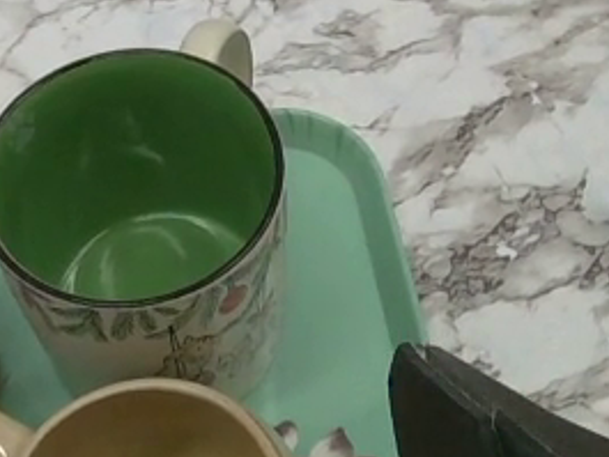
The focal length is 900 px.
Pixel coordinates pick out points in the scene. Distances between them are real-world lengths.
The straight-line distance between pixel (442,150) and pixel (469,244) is 5cm.
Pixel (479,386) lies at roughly 12cm from the camera.
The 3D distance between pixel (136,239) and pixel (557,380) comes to 18cm.
